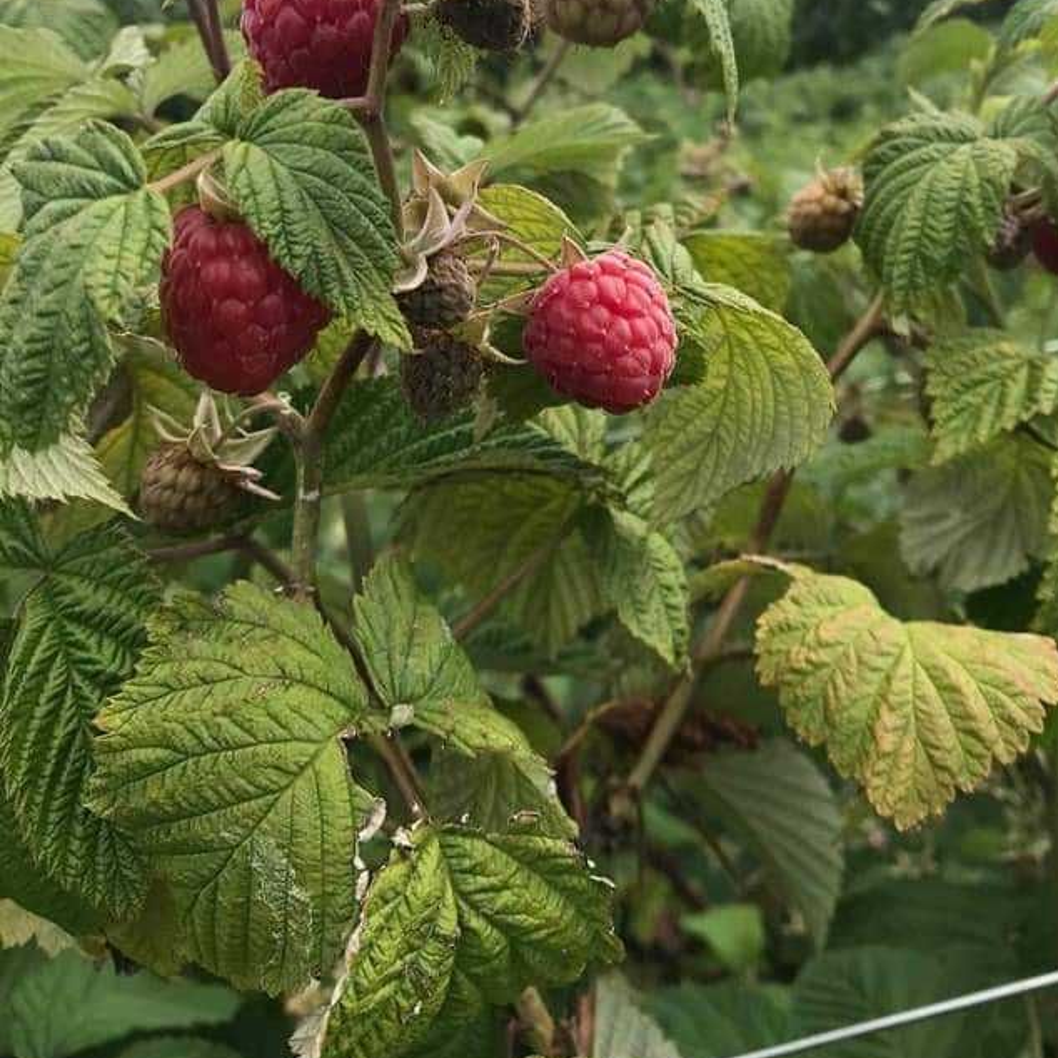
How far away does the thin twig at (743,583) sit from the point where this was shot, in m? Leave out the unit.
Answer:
0.377
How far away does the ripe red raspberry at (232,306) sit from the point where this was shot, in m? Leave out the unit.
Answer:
0.252
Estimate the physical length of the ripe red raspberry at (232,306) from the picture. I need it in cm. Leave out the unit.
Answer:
2.2
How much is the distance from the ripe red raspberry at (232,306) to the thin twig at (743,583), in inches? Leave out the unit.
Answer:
5.9
